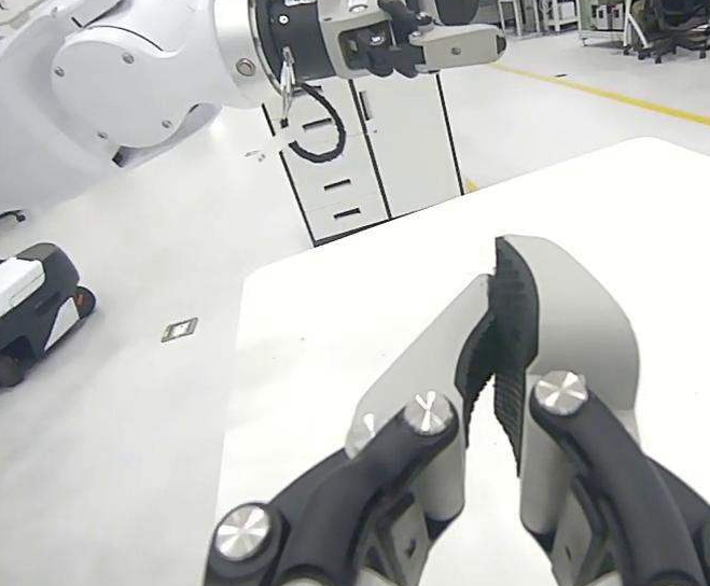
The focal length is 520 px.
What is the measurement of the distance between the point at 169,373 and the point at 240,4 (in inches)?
74.01

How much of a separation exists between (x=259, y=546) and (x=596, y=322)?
7.7cm

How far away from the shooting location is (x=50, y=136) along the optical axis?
375mm

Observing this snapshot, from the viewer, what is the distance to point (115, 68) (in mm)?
341

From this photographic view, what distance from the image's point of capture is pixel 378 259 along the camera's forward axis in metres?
0.629

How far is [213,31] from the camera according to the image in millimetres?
335

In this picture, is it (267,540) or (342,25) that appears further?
(342,25)

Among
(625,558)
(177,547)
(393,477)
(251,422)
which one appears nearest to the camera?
(625,558)

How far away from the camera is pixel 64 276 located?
8.118ft

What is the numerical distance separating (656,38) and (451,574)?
5422 mm

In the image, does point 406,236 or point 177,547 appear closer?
point 406,236

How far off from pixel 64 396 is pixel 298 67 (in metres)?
2.125

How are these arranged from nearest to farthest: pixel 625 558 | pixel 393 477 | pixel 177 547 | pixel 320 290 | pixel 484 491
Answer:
pixel 625 558
pixel 393 477
pixel 484 491
pixel 320 290
pixel 177 547

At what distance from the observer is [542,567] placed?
266mm

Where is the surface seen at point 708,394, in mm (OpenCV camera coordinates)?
(234, 69, 307)

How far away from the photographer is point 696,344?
0.346 m

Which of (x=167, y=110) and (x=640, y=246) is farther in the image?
(x=640, y=246)

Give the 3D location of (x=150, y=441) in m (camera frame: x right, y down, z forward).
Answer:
(-0.625, 0.450, 1.745)

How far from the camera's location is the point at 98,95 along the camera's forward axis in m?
0.353

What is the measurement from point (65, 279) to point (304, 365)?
2315 mm

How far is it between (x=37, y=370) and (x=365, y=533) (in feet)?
8.798

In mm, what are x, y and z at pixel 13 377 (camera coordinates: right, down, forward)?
(-1355, 330, 2303)

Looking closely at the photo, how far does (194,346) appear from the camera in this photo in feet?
7.132
